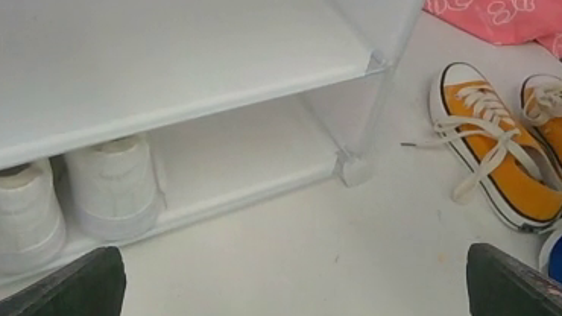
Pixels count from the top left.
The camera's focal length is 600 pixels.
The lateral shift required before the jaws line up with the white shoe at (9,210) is 8.5in to the left.
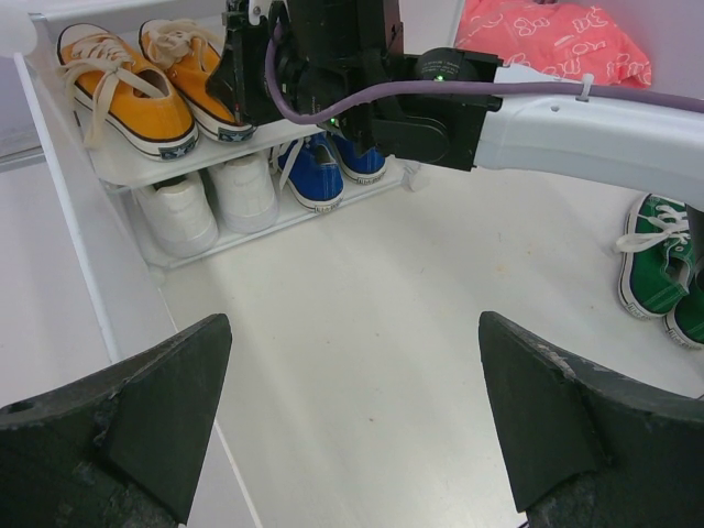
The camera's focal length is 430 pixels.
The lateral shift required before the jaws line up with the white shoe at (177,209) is 7.8in to the left.
